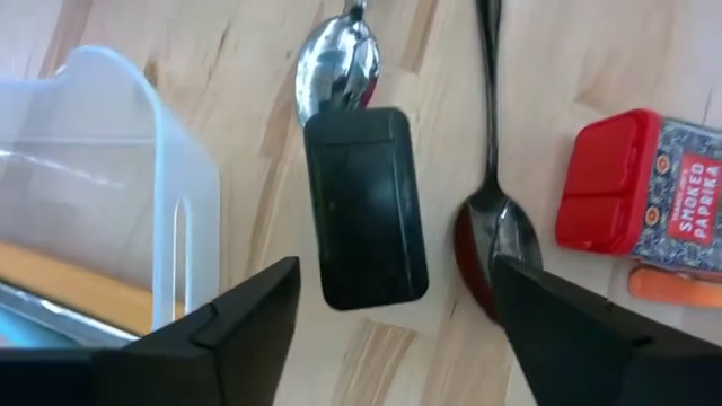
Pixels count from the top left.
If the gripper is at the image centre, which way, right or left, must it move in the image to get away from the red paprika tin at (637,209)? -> left
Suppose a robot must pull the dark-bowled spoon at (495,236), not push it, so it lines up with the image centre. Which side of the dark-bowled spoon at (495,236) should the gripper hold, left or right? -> left
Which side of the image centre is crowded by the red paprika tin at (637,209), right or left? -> right
